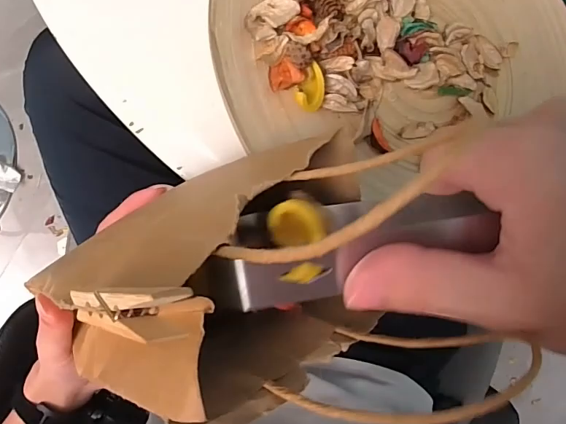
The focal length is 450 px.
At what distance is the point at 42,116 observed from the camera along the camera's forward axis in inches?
12.91

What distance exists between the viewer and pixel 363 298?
5.35 inches

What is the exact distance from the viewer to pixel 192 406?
0.13 meters

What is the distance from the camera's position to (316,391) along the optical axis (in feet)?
1.18

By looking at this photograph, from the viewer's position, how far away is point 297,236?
165mm

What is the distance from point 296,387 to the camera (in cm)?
15.5

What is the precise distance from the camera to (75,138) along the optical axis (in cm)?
32.2

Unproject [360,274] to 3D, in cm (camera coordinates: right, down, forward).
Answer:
(2.4, 1.9, 13.6)

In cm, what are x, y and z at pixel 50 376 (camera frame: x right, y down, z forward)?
(-14.6, 11.1, 25.1)

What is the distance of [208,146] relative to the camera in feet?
0.93

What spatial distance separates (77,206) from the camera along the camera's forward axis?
362 millimetres
